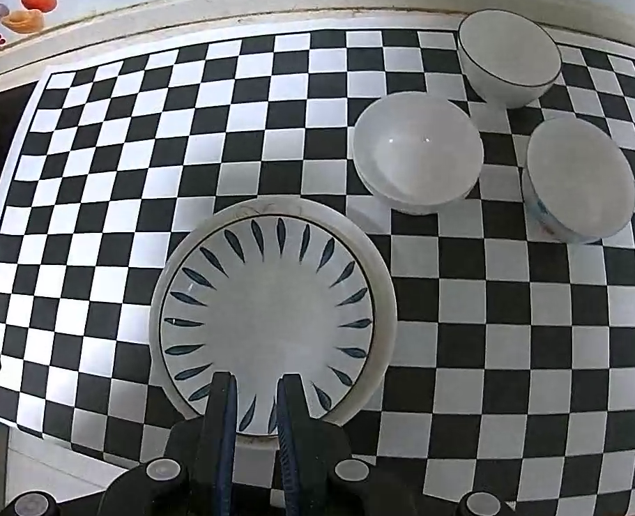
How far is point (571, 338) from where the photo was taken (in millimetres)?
336

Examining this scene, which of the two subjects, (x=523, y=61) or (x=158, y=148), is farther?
(x=158, y=148)

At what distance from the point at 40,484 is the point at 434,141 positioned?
1531 millimetres

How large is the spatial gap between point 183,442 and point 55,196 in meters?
0.485

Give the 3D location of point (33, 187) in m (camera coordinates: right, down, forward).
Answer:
(-0.365, -0.097, 0.468)

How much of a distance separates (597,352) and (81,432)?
505 millimetres

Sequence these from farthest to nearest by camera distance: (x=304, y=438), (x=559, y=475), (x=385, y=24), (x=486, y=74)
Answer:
(x=385, y=24) > (x=486, y=74) > (x=559, y=475) > (x=304, y=438)

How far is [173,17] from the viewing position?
50.1cm

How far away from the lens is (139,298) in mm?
400

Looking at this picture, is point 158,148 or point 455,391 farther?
point 158,148

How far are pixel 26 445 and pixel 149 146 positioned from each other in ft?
4.281

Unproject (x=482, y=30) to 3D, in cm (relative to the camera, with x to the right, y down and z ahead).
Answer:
(17.8, -23.4, 38.0)

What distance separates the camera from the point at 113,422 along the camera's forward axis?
364 mm

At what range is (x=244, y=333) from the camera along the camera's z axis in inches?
14.07

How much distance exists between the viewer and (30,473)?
110.3 cm

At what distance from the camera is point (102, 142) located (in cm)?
46.9

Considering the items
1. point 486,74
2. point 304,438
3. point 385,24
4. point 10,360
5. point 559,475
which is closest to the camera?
point 304,438

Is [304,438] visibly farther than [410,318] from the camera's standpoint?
No

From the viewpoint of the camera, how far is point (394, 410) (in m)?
0.340

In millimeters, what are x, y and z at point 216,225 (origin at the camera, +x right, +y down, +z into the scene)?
(-86, -28, 360)

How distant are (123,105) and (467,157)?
16.09 inches

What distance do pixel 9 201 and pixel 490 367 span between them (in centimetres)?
59.1

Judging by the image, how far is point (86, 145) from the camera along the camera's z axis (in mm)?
472
